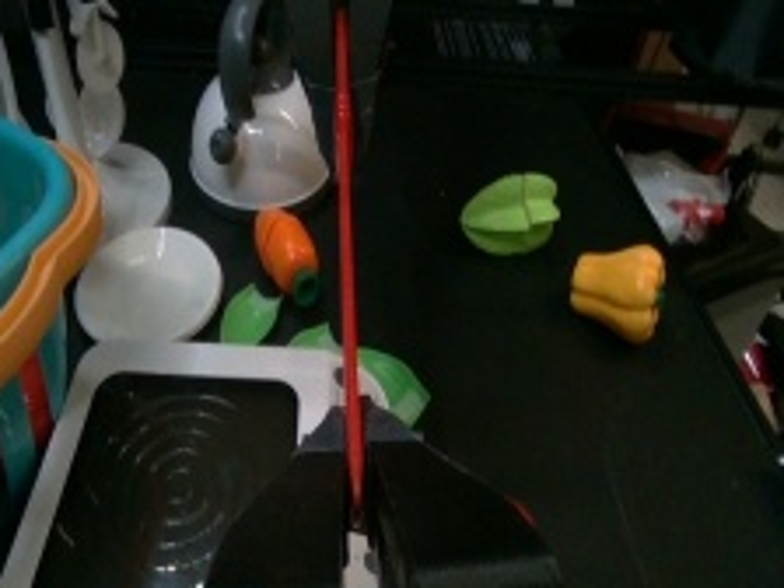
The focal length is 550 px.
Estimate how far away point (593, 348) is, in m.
0.377
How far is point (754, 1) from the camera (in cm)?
65.6
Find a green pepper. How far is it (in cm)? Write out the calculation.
Location: (516, 211)
Edges: (459, 221), (556, 209)
Apparent size = sqrt((556 - 459)^2 + (221 - 209)^2) = 98 px
True size: about 7.4 cm
Depth = focal length * true size / apparent size = 550 * 7.4 / 98 = 41.5 cm
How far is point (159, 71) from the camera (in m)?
0.549
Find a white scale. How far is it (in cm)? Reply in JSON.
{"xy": [190, 519], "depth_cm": 24.4}
